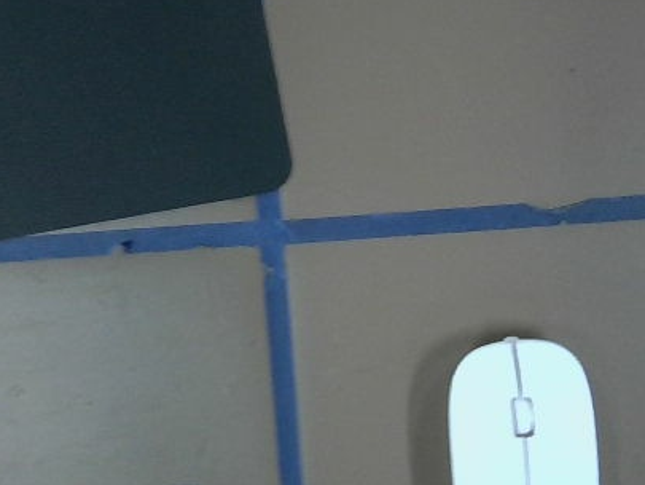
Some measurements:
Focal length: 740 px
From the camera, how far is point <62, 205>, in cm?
approx. 29.6 cm
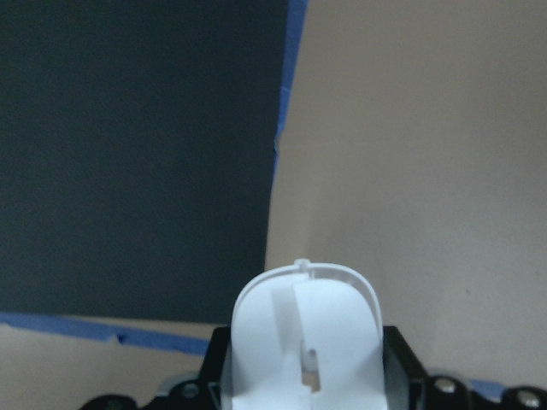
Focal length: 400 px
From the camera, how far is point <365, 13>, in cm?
approx. 18.4 cm
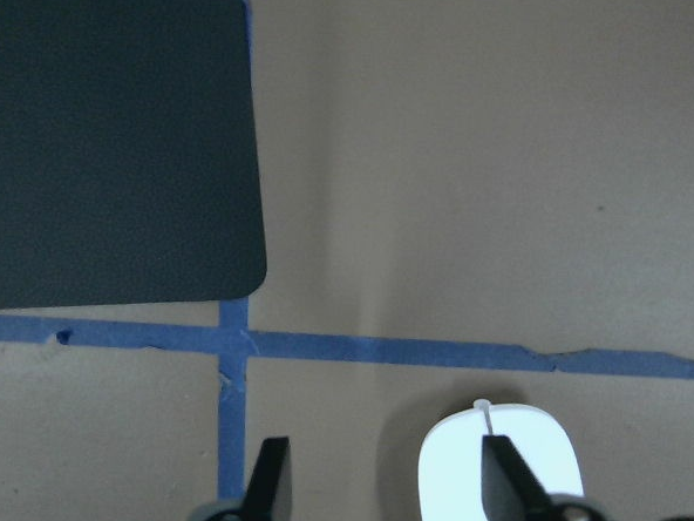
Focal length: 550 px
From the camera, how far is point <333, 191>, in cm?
approx. 17.7 cm
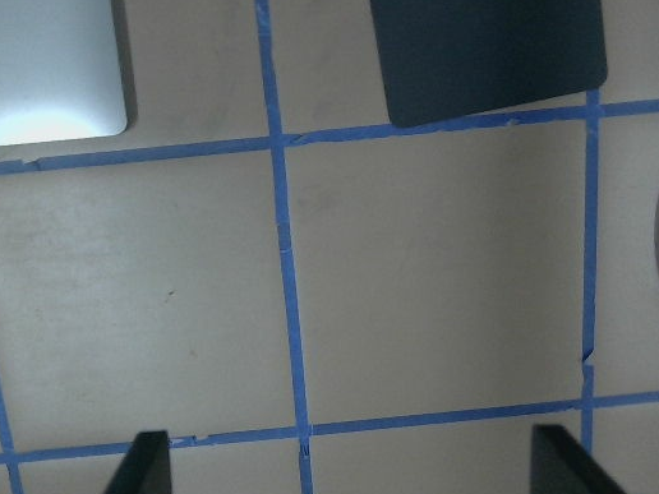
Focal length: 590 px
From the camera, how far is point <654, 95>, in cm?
approx. 45.0 cm
